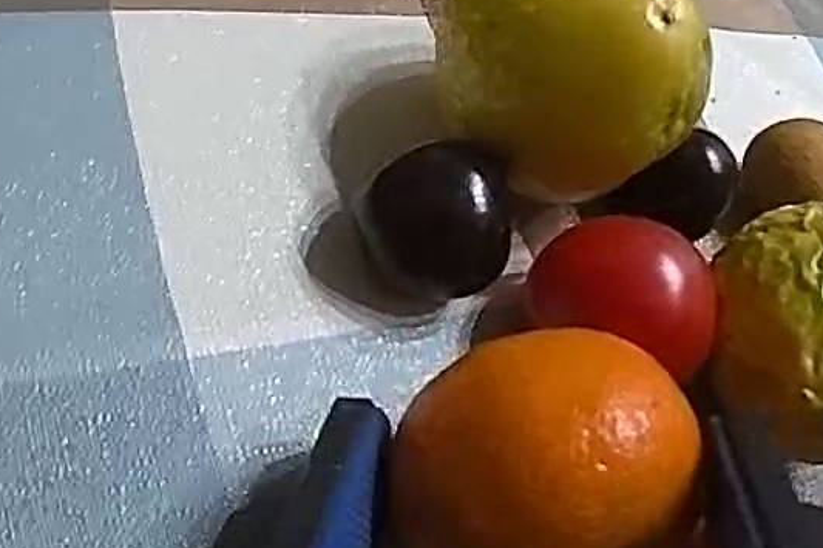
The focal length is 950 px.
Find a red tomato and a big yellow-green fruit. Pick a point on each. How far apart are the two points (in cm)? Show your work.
Red tomato: at (621, 294), depth ≈ 16.4 cm
Big yellow-green fruit: at (572, 57), depth ≈ 16.2 cm
Difference across the image ≈ 4.2 cm
Depth difference = 16.4 − 16.2 = 0.2 cm
Total distance = √(difference across the image² + depth difference²) = √(4.2² + 0.2²) = 4.2 cm
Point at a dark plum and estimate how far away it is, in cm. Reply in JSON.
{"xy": [436, 224], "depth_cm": 16.2}
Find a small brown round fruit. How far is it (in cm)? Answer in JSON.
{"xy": [799, 173], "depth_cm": 22.3}
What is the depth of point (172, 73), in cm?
17.3
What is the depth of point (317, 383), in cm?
15.5
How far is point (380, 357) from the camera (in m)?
0.164
